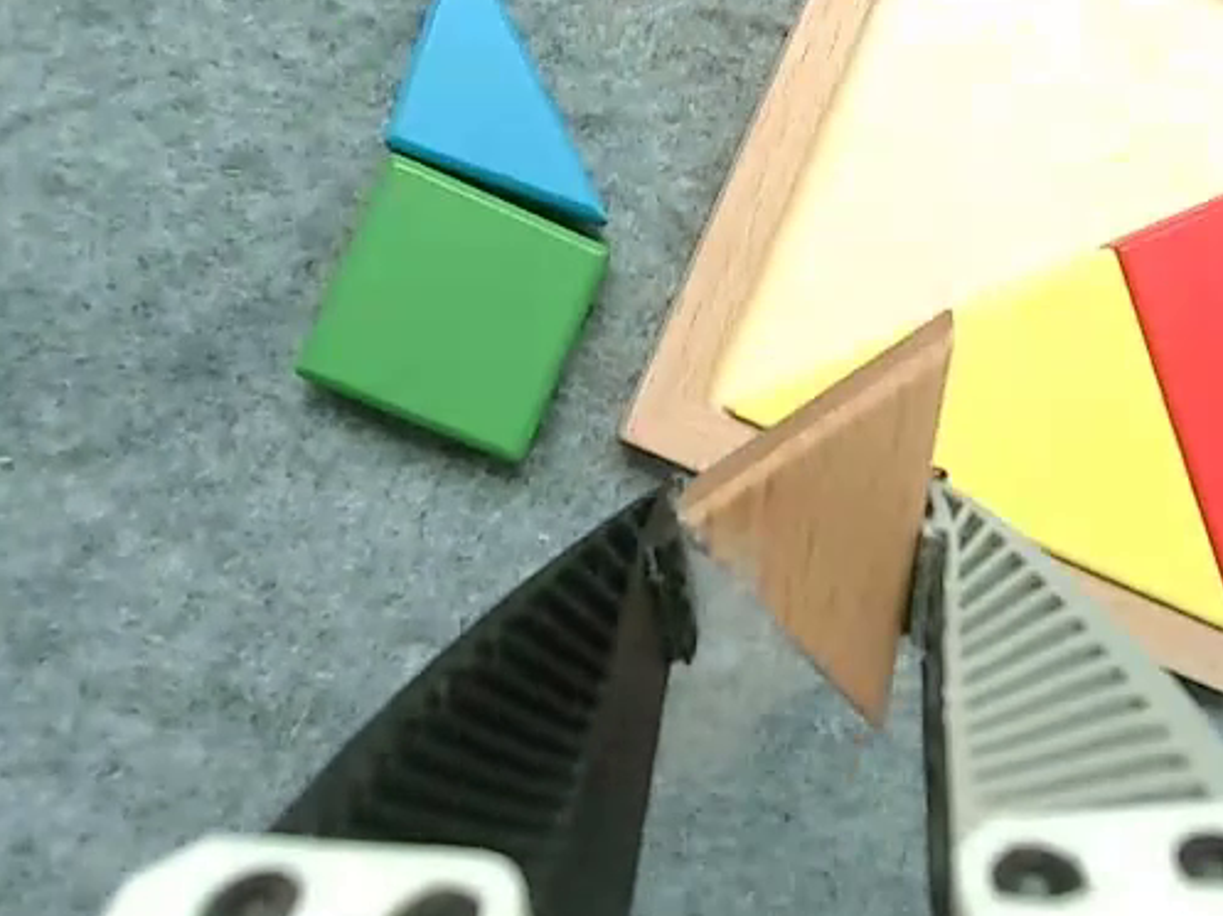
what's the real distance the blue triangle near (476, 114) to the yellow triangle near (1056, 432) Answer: 10.3 centimeters
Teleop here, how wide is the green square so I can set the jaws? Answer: 3.4 centimeters
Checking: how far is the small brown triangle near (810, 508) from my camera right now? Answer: 11.1 centimeters
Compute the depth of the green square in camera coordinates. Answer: 16.3 centimeters
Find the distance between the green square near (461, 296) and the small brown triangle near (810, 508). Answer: 7.5 centimeters
